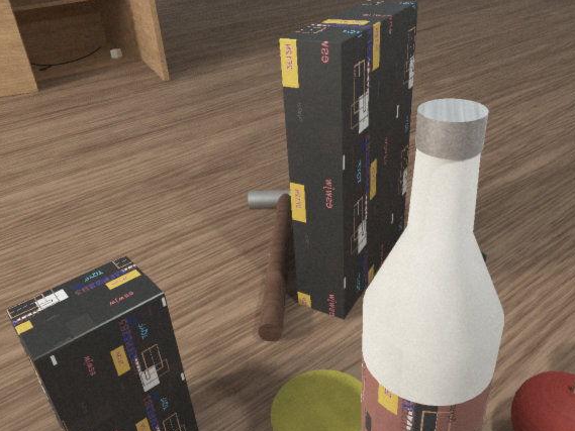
Q: closer to camera: pixel 257,60 or the box near 348,145? Format: JSON
A: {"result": "box near 348,145"}
Q: Depth to the coaster near 318,412, please. Answer in centimeters. Format: JSON
A: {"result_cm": 44.0}
Q: So how far away from us is the hammer near 277,260 in this picture (centimeters)? Format: JSON
A: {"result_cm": 59.5}
Q: What's the depth to pixel 223,159 (centimeters)? Format: JSON
A: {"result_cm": 90.8}
Q: Depth reading at pixel 83,358 (centimeters)? Format: JSON
A: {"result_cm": 32.6}
Q: How far back from the lens is pixel 50,98 (centimeters)? Format: JSON
A: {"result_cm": 130.2}
Q: Can you tell me which is farther away, pixel 565,27 or pixel 337,202? Format: JSON
A: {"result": "pixel 565,27"}
Q: The coaster near 318,412 and the hammer near 277,260: distance (centimeters)? Format: JSON
A: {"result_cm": 19.9}
